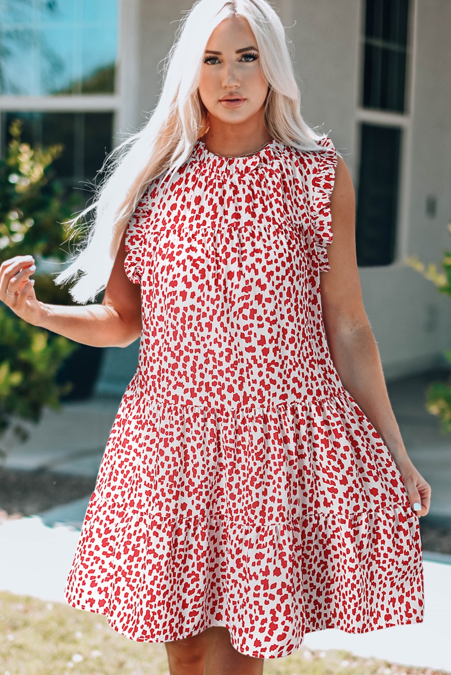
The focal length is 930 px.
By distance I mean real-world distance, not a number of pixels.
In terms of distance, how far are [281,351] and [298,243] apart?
244 millimetres

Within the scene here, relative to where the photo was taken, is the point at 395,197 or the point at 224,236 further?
the point at 395,197

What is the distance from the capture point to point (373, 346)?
213 cm

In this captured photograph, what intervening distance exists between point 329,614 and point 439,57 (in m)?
7.62

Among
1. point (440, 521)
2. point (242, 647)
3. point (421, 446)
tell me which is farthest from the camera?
point (421, 446)

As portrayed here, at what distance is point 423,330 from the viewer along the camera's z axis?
9.04 meters

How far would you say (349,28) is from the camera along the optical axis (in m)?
7.52

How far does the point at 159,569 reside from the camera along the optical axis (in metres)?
1.97

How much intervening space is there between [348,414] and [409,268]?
6.78 metres

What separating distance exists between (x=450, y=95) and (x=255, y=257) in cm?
761

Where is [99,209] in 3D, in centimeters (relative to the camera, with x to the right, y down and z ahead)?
(-30, -31, 224)

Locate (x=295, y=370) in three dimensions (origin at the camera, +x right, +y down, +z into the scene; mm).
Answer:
(154, 73, 2052)

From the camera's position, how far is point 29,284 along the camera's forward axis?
1996 mm

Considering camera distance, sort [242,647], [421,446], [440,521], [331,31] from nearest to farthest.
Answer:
[242,647], [440,521], [421,446], [331,31]

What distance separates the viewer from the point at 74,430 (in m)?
6.61

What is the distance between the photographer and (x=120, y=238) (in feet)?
7.20

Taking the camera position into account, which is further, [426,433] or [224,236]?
[426,433]

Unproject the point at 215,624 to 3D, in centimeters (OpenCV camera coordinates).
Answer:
(-2, 62, 201)

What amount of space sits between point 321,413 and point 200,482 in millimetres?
303

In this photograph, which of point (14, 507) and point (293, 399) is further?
point (14, 507)

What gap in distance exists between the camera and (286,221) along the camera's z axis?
2.06 metres

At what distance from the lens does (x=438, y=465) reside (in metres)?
5.70

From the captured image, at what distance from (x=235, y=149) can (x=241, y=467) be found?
0.73 metres
